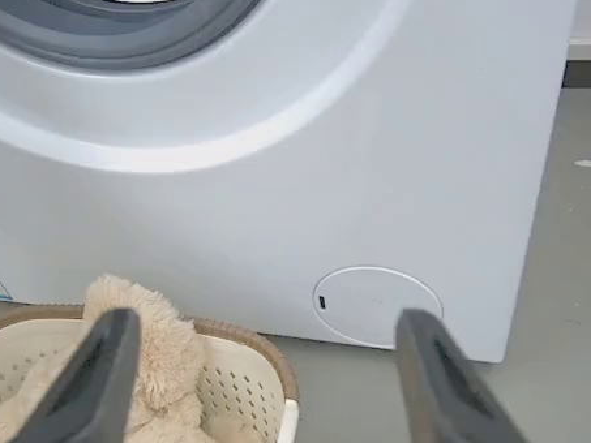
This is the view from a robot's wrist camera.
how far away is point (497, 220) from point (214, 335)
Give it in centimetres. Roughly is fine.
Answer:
I get 22cm.
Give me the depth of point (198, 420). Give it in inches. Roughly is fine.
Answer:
Somewhere near 20in.
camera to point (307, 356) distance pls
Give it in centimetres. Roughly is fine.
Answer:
About 64cm.
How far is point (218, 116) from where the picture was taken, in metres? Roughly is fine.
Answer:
It's 0.48m away.
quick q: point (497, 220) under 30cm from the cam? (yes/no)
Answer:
No.
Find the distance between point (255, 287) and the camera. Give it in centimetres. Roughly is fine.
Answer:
Point (255, 287) sits about 58cm away.
